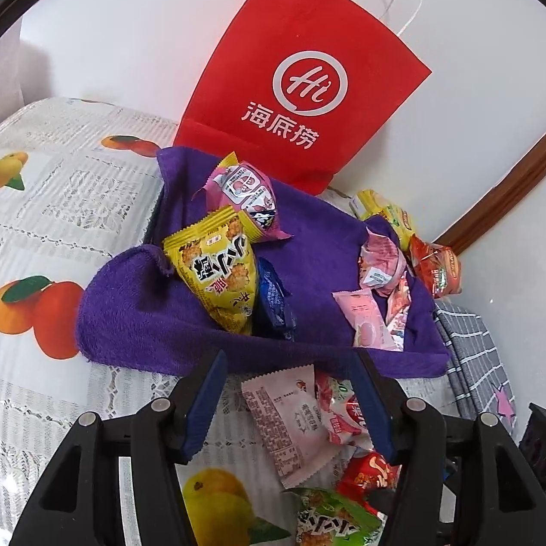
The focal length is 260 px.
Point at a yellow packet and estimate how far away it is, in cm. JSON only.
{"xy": [219, 270], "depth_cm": 15.8}
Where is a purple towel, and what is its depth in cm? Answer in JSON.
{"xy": [314, 262], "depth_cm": 29.0}
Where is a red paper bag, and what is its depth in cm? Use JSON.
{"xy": [305, 86], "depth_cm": 23.0}
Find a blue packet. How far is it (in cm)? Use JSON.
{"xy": [273, 300], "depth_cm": 17.9}
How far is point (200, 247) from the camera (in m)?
0.158
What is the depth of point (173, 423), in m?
0.069
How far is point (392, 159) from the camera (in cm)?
45.3
